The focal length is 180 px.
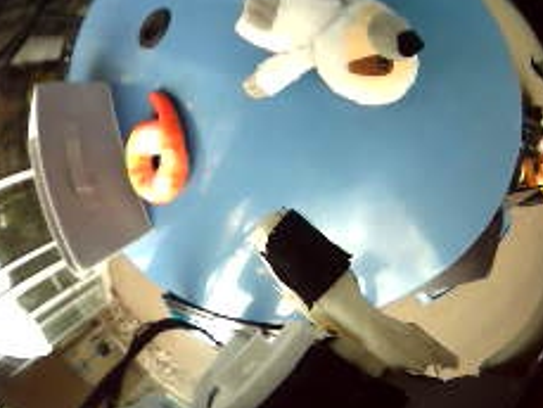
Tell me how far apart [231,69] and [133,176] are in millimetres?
198

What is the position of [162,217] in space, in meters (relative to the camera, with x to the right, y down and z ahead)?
(-0.192, 0.024, 0.282)

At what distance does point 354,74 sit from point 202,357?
3623 mm

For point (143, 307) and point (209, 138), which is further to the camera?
point (143, 307)

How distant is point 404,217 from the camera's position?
16.9cm

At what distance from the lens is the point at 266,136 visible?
18.4 centimetres

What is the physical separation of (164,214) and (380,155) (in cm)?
32.2

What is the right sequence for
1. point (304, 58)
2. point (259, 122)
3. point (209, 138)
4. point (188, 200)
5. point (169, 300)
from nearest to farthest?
point (304, 58), point (259, 122), point (209, 138), point (188, 200), point (169, 300)

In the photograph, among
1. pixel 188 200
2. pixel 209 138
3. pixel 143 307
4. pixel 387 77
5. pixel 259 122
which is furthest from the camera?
pixel 143 307

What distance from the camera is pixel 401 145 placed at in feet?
0.48

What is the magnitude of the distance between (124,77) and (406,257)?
51.5 centimetres

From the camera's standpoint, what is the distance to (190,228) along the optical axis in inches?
10.53

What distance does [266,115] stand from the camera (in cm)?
17.6

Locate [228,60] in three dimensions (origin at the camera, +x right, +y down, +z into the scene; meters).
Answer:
(-0.044, -0.162, 0.164)

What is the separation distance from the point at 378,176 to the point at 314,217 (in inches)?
3.14

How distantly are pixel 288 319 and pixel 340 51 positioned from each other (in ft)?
1.14

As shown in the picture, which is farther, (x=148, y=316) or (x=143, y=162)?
(x=148, y=316)

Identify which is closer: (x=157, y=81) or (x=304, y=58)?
(x=304, y=58)

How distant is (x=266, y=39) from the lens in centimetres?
11.2

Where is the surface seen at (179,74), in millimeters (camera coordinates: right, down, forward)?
(-119, -173, 185)

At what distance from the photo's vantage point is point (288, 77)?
130mm

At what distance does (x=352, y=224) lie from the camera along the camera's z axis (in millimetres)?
190

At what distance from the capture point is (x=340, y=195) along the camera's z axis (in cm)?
18.3
